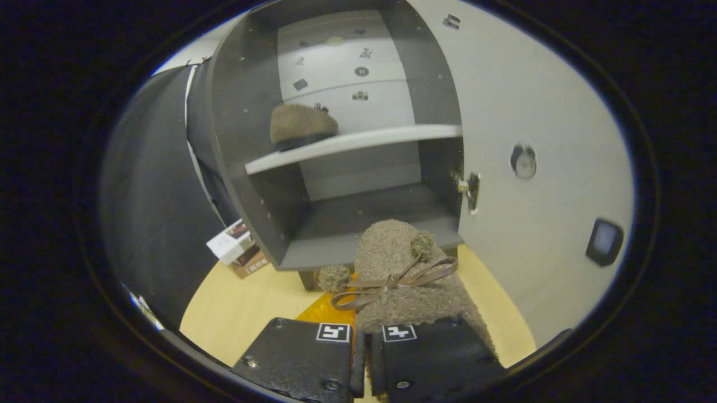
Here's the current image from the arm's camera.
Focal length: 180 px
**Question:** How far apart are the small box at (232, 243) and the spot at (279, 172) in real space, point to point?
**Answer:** approximately 10.7 inches

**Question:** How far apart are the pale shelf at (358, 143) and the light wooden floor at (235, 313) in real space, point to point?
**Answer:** approximately 19.9 inches

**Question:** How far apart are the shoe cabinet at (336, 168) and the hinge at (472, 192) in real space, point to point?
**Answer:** approximately 14.5 inches

